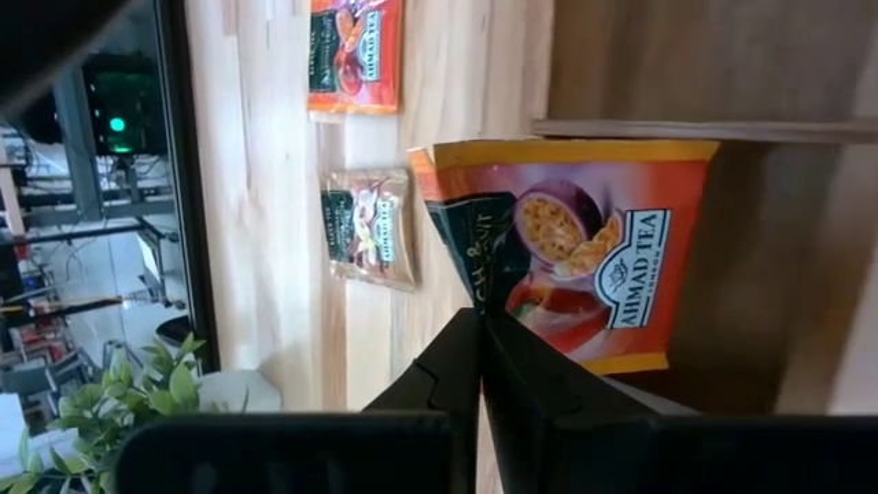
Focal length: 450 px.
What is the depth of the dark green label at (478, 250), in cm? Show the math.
Real span ≈ 1.6 cm
Opposite edges: (452, 257), (520, 240)
Span in pixels = √((520 − 452)² + (257 − 240)²) = 70 px
Depth = focal length × real span ÷ span in pixels = 450 × 1.6 ÷ 70 = 10.3 cm
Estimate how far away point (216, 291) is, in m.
0.45
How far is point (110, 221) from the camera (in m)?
2.10
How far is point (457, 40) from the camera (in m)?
0.19
